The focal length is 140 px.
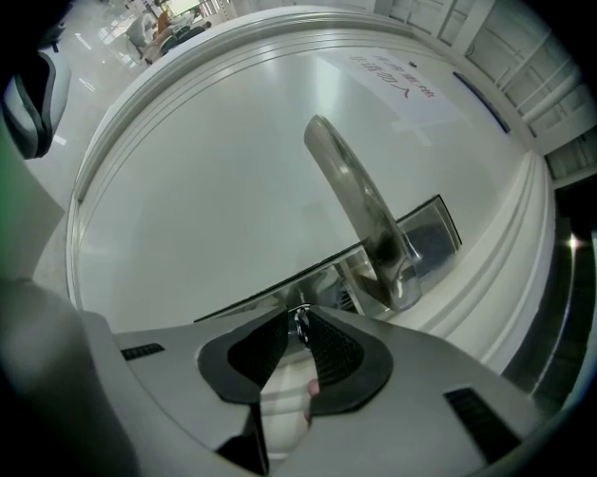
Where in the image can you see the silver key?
(300,322)

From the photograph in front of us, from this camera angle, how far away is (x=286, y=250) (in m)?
0.138

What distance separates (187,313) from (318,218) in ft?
0.633

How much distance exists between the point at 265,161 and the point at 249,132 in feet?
0.195

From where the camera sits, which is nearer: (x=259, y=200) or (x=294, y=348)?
(x=294, y=348)

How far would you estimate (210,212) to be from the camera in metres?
0.151

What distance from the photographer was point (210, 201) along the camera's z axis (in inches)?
6.01

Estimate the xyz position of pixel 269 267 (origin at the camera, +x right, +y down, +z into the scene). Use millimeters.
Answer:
(-28, 29, 138)

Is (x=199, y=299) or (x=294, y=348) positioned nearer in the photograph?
(x=294, y=348)

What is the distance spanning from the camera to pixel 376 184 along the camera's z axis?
0.451 feet

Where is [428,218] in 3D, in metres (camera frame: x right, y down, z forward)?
(0.141, -0.022, 0.124)

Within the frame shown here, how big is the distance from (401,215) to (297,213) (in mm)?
111

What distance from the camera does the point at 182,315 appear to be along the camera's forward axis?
0.139 meters

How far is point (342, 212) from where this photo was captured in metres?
0.138

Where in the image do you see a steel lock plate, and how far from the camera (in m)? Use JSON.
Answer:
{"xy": [426, 238], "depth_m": 0.121}

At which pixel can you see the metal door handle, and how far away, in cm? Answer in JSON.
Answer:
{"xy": [358, 208], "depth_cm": 7.4}

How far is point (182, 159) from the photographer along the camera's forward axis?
0.549 feet

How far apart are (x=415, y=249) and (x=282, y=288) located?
0.450 feet

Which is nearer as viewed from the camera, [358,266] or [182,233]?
[358,266]

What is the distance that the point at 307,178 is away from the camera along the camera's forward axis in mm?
145
